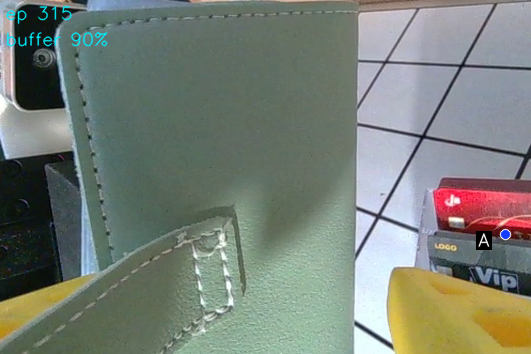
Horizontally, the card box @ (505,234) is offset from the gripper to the right.
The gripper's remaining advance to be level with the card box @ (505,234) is 0.16 m.
